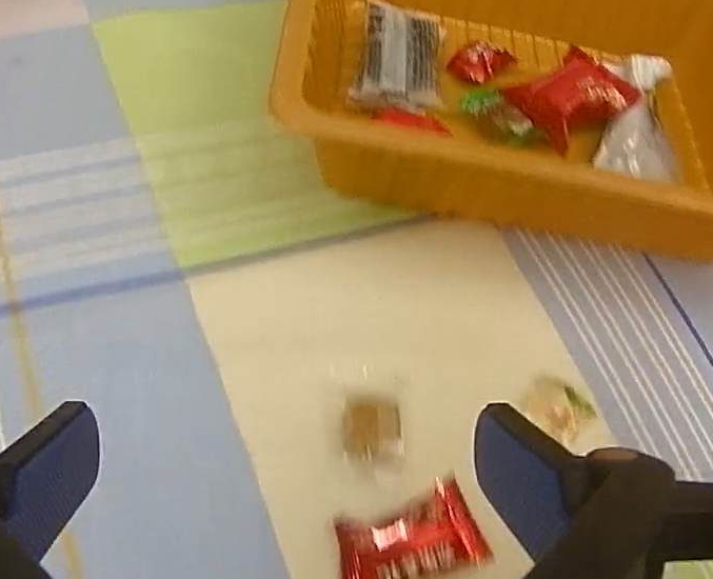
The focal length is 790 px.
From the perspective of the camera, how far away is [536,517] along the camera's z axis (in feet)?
0.365

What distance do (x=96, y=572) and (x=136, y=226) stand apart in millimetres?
152

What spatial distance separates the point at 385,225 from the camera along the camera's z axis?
0.361m

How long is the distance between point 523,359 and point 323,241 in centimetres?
10.2

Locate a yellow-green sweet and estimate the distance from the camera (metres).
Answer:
(562, 407), 0.316 metres

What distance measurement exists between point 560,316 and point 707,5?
0.242 meters

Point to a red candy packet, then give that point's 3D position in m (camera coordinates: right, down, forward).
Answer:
(410,544), at (0.020, 0.089, 0.266)

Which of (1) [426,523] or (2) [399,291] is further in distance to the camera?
(2) [399,291]

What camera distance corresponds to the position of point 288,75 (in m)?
0.308

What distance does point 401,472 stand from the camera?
29.4 centimetres

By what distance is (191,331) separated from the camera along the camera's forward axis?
31.1cm

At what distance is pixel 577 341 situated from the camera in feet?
1.131

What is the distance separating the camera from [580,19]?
454 millimetres

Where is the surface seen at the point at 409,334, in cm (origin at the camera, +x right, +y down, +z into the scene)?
(2.2, 1.9, 33.1)

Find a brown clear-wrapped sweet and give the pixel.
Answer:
(375, 428)

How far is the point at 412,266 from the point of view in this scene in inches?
13.82

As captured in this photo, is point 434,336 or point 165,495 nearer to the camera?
point 165,495

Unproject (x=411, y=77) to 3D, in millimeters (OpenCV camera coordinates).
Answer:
(28, -106, 387)
